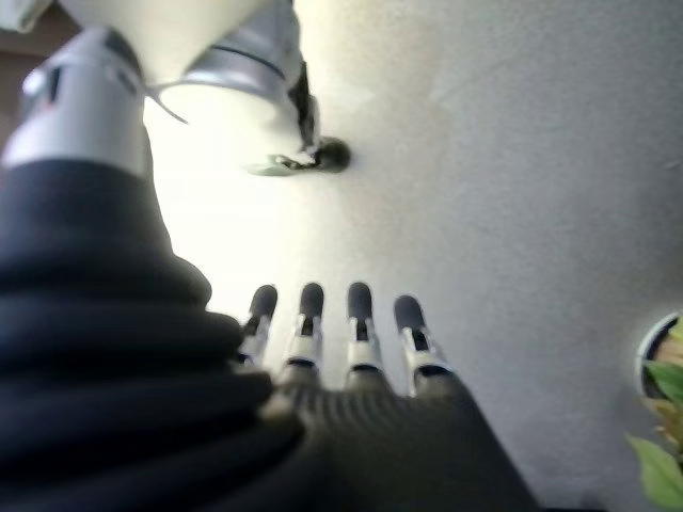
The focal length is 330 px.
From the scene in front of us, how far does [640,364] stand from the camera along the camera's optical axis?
510 millimetres

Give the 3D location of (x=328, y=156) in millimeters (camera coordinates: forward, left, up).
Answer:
(508, -16, 123)

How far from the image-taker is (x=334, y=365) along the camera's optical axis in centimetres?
54.8

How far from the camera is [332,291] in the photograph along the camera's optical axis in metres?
0.53

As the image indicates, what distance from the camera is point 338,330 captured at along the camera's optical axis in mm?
539

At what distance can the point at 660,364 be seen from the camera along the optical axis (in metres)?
0.36

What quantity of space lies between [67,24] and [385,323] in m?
0.53

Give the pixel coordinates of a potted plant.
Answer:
(664, 404)

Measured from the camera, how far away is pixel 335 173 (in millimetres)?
521

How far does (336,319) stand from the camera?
0.54m

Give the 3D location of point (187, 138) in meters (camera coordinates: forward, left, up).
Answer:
(0.524, 0.202, 0.153)

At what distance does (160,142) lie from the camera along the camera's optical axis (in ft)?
1.71
